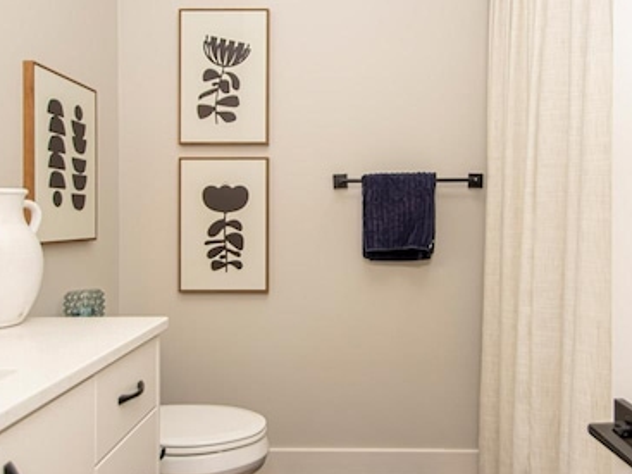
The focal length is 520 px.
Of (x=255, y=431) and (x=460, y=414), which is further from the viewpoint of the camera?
(x=460, y=414)

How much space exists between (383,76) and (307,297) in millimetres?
983

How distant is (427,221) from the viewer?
6.82 feet

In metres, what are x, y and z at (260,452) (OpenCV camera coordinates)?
(-0.17, 0.69, 1.73)

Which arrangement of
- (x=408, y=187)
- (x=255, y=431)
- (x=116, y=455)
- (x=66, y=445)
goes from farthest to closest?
(x=408, y=187), (x=255, y=431), (x=116, y=455), (x=66, y=445)

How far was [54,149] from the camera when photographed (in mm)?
1710

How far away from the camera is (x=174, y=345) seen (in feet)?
7.47

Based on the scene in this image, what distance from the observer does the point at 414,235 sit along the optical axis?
2.08m

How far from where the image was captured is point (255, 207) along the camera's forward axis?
2.21 m

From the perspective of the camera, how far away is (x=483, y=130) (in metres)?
2.17

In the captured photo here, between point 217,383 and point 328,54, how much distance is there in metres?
1.47

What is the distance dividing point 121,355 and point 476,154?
5.29ft

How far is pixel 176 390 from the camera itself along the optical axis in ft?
7.49

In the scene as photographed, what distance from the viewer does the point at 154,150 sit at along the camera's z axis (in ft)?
7.35

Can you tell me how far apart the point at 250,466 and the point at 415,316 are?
902 millimetres

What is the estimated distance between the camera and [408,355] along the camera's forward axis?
2226 millimetres

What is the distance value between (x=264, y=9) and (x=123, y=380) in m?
1.62

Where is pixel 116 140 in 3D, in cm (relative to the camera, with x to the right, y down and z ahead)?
(-84, -41, 223)

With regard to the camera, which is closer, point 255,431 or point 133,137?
point 255,431

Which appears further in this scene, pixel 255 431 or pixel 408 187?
pixel 408 187

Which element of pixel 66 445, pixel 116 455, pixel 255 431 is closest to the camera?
pixel 66 445

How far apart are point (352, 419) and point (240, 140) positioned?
127 centimetres

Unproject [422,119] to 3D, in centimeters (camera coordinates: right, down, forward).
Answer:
(45, -49, 217)
